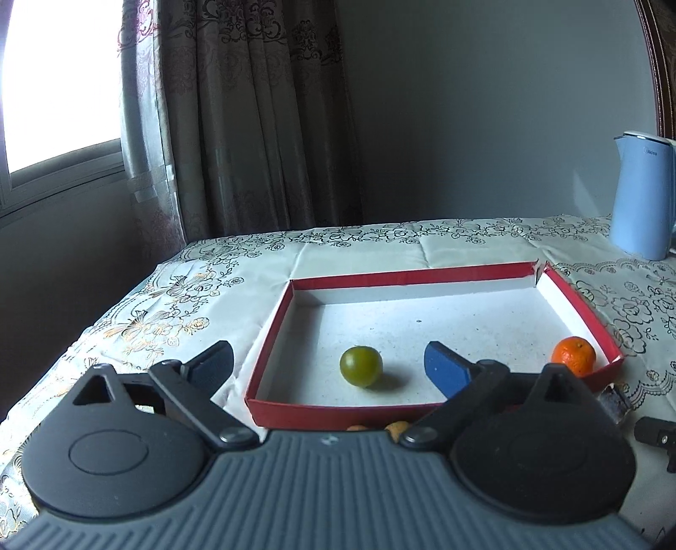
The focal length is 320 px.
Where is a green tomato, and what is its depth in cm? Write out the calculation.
Location: (362, 361)
Endpoints: (340, 366), (382, 366)
Span in pixels = 382 - 340 = 42 px
Real span: about 3.2 cm
Depth = focal length * real span / span in pixels = 320 * 3.2 / 42 = 24.4 cm
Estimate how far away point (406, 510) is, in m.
0.040
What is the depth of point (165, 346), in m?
0.319
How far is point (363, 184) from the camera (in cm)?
129.3
